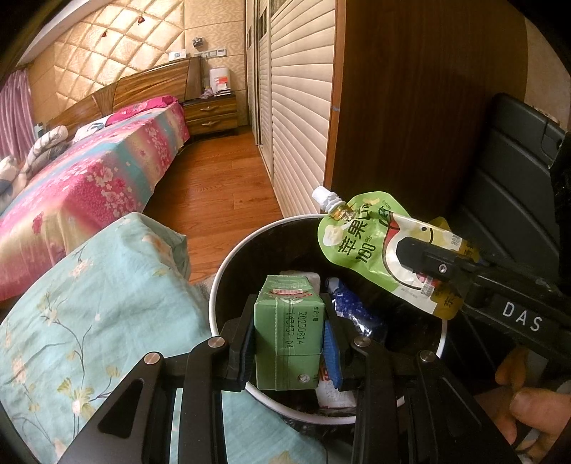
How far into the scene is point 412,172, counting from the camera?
36.7 centimetres, roughly.
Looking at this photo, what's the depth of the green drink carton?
Depth: 9.1 centimetres.
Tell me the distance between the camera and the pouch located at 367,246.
The depth is 14.2 centimetres.
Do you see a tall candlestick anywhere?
No.
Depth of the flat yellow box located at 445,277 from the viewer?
This image doesn't seem to have a flat yellow box in it.
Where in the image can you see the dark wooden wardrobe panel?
421,107
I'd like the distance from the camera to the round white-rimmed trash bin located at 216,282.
About 16.7 centimetres from the camera.
